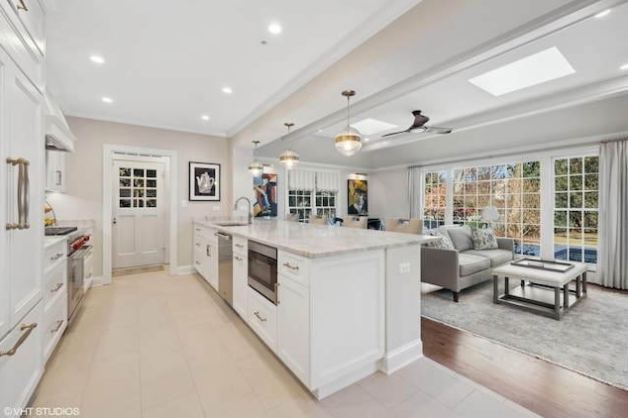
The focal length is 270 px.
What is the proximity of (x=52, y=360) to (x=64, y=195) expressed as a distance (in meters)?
2.93

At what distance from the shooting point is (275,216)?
6535 mm

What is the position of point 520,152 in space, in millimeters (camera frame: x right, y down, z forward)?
(3966, -1094, 5153)

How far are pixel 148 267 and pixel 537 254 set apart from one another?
7.56m

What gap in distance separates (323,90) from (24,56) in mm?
2165

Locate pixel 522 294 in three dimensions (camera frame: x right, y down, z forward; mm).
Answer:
(2711, 1114, 3488)

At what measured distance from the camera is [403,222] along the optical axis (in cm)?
360

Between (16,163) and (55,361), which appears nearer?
(16,163)

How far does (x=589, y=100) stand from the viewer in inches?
146

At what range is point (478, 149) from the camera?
5737 millimetres

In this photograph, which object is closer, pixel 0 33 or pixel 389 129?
pixel 0 33

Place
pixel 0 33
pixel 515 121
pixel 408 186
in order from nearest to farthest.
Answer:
1. pixel 0 33
2. pixel 515 121
3. pixel 408 186

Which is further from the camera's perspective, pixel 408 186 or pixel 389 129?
pixel 408 186

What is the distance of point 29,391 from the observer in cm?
152

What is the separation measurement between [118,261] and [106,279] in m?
1.07

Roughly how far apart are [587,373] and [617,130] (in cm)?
412

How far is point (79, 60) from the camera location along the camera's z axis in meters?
2.74

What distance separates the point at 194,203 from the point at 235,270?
2.74 meters

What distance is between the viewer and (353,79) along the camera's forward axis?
2460 millimetres

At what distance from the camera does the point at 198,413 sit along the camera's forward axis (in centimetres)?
158

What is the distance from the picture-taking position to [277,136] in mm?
4537

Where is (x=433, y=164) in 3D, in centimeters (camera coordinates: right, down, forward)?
(297, -110, 668)

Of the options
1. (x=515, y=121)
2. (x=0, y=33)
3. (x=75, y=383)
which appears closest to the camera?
(x=0, y=33)
